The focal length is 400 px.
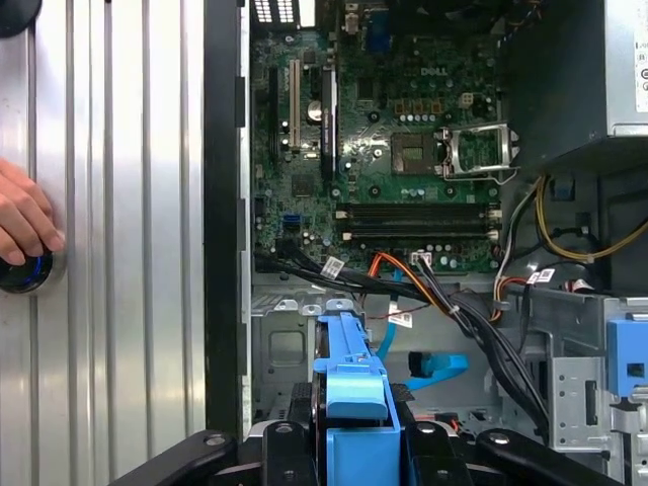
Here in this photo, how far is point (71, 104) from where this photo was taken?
1.350 ft

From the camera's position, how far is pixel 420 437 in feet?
0.352

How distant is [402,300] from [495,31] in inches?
10.77

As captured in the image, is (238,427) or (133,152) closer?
(238,427)

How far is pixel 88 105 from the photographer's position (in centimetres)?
41.1

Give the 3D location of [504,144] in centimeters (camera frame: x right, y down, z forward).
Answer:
(17.1, -9.6, 37.3)

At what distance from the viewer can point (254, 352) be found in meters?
0.404

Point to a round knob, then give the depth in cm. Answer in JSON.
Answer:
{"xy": [21, 271], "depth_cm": 37.3}

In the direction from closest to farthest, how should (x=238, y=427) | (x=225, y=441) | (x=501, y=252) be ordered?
(x=225, y=441) → (x=238, y=427) → (x=501, y=252)

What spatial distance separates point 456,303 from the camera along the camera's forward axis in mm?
346

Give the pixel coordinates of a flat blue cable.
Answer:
[436,362]

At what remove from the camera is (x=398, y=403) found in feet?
0.435

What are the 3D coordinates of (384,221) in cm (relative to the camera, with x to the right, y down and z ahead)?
(6.0, -2.5, 38.6)

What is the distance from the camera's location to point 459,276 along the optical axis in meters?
0.406

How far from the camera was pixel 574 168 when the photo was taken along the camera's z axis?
14.00 inches

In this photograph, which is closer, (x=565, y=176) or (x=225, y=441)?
(x=225, y=441)

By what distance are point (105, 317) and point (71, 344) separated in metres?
0.046

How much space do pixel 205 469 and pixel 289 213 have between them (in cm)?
30.8

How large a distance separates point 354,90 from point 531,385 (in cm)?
30.3
